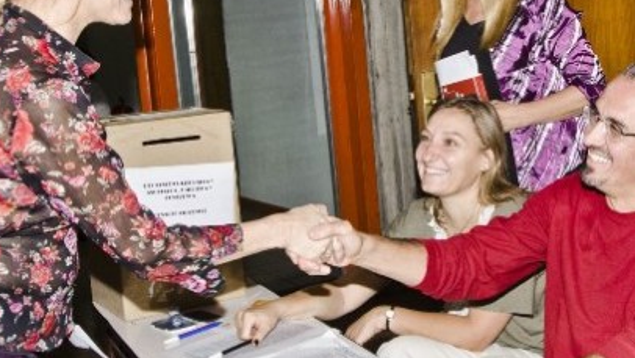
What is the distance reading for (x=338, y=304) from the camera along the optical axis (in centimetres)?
274

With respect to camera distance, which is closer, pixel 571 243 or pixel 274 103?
pixel 571 243

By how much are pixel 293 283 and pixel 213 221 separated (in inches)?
125

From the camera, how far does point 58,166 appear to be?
1.76 meters

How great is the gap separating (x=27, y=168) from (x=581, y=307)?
1164 mm

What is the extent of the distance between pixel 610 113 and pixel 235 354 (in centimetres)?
97

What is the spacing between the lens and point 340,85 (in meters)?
5.51

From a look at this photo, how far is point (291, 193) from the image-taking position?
705 cm

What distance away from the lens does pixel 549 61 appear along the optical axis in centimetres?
341

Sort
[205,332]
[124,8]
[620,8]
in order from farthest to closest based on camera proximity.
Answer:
[620,8], [205,332], [124,8]

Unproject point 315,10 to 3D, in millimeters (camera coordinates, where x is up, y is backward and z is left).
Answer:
(1012, -6057, 14)

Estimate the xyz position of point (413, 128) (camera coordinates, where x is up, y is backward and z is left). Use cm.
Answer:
(26, -532, -51)

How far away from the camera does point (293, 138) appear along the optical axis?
701cm

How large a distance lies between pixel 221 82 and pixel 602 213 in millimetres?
5001

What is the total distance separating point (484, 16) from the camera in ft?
11.4

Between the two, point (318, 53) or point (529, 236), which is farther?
point (318, 53)

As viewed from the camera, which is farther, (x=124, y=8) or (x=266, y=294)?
(x=266, y=294)

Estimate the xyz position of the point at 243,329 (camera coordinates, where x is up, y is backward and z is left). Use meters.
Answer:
(-0.35, -2.35, 0.17)

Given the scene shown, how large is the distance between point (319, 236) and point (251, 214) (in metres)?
4.83

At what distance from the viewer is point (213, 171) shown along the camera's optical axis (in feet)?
9.04

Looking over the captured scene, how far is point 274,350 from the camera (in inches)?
88.8

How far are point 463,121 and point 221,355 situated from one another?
1.01 metres

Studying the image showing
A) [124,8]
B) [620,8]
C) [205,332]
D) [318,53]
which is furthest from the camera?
[318,53]
